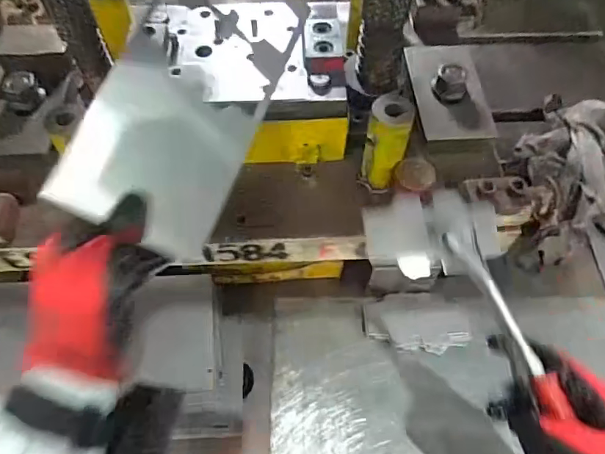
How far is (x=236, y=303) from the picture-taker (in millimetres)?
567

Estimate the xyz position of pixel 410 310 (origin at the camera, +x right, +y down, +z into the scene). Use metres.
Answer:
(0.128, 0.098, 0.564)

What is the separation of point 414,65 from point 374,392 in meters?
0.383

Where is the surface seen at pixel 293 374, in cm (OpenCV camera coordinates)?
(-1.0, 16.6, 53.9)

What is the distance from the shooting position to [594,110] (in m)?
0.644

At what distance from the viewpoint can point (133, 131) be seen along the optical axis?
34.5 cm

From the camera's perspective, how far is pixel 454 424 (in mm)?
506

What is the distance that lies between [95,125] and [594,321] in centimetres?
57.9

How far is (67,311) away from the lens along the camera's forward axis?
11.85 inches

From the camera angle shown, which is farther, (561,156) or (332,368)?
(561,156)

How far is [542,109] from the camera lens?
757mm

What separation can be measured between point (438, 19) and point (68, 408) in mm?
609

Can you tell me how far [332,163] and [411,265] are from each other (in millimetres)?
176

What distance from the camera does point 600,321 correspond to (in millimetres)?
572

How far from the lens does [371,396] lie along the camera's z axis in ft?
1.724

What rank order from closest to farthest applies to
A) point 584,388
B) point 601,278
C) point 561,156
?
point 584,388, point 601,278, point 561,156

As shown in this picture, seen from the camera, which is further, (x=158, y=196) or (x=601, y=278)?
(x=601, y=278)

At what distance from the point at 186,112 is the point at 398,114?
194 millimetres

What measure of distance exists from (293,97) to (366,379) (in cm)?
31.4

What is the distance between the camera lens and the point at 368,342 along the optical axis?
1.811 feet

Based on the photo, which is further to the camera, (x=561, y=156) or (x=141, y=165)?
(x=561, y=156)

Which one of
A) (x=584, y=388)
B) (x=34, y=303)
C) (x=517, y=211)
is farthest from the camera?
(x=517, y=211)

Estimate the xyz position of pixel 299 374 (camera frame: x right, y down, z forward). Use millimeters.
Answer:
(-4, 166, 539)
